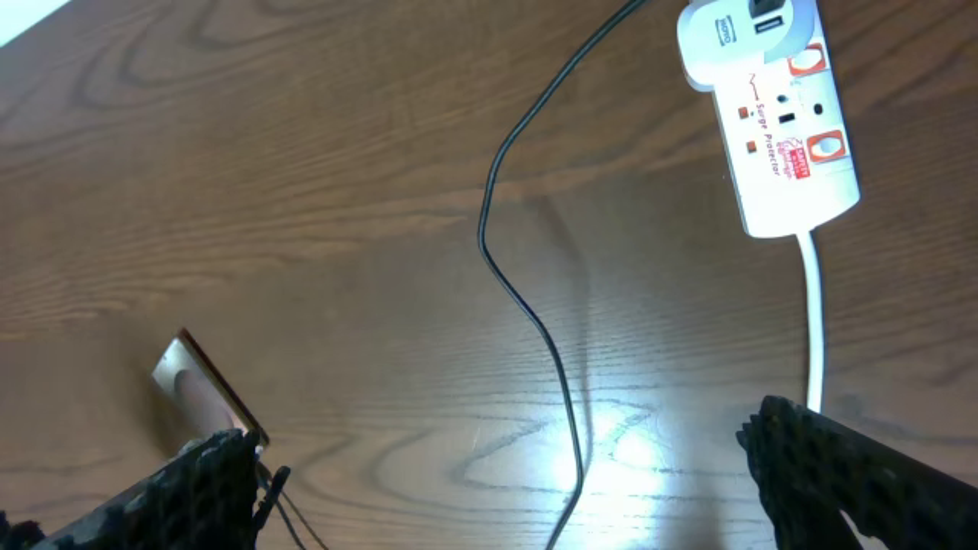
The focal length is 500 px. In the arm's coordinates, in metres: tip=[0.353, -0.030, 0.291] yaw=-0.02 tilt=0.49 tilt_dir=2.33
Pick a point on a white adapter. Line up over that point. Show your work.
White adapter: at (752, 40)
Spot straight below the gripper: (625, 287)
Offset right in the picture ≈ 0.071 m
Offset up in the picture ≈ 0.149 m
Picture right, in the arm's axes = (cos(yaw), sin(yaw)) = (cos(-0.02), sin(-0.02)) = (1.000, -0.020)
Picture up, in the arm's axes = (-sin(yaw), cos(yaw)) = (0.020, 1.000)
Move = offset right × picture right + offset up × picture up = 0.071 × (1.000, -0.020) + 0.149 × (0.020, 1.000) = (0.074, 0.148) m
Goal = tip + move = (0.353, -0.030) + (0.074, 0.148) = (0.427, 0.118) m
Distance to move = √(0.074² + 0.148²) = 0.165 m
Lined up already (within 0.02 m)? 0.165 ≥ 0.02, so no
